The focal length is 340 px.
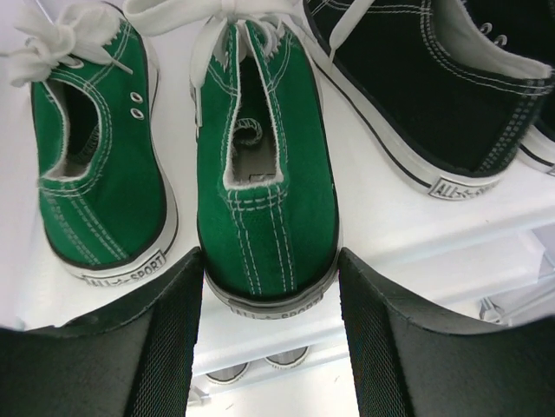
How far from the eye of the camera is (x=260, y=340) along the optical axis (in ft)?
0.992

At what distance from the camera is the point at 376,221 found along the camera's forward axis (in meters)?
0.188

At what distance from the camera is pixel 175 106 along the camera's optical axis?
9.58 inches

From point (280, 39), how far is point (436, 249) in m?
0.128

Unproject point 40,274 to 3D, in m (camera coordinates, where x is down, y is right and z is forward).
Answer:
(0.037, -0.133, 0.189)

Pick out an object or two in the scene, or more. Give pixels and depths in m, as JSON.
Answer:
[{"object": "cabinet shelf", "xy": [364, 226], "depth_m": 0.187}, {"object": "green sneaker", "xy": [264, 200], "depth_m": 0.109}]

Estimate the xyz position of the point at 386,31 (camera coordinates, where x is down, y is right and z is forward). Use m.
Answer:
(-0.107, 0.067, 0.203)

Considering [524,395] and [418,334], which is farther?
[418,334]

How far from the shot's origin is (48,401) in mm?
49

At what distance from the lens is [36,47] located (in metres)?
0.167

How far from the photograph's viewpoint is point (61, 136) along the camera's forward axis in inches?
6.57

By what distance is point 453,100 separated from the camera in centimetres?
17.1

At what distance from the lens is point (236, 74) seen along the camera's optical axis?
126 millimetres

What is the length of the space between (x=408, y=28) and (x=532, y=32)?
0.229 ft

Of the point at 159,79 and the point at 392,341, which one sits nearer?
the point at 392,341

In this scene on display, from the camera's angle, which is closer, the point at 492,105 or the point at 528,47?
the point at 492,105

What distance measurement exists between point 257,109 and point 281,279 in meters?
0.066

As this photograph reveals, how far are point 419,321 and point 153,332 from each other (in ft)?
0.198
